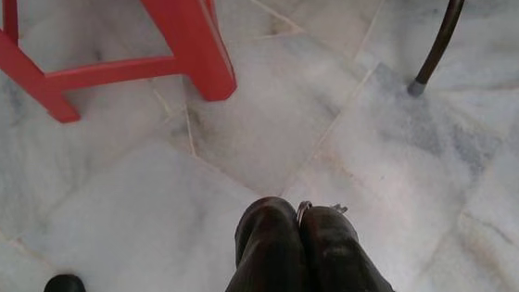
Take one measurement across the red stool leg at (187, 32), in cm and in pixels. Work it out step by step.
True span: about 7.3 cm
Opposite edges: (168, 44), (212, 18)
Apparent span = sqrt((212 - 168)^2 + (44 - 18)^2) = 51 px
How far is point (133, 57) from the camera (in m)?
0.71
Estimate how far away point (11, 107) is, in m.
0.69
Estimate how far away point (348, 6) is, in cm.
72.0
